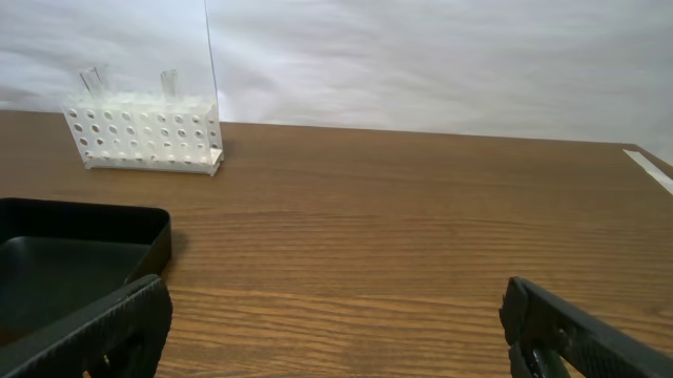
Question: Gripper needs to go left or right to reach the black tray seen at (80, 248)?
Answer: The answer is left.

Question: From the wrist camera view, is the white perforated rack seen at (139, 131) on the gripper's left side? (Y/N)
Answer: Y.

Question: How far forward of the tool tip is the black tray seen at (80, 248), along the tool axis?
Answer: Approximately 20cm.

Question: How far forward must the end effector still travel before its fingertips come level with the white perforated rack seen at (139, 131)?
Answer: About 35cm along the axis.

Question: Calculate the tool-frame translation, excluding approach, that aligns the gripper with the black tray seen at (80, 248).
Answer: Move the gripper 26cm to the left and 14cm down.

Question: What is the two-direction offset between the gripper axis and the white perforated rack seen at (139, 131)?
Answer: It's 26cm to the left and 7cm down.

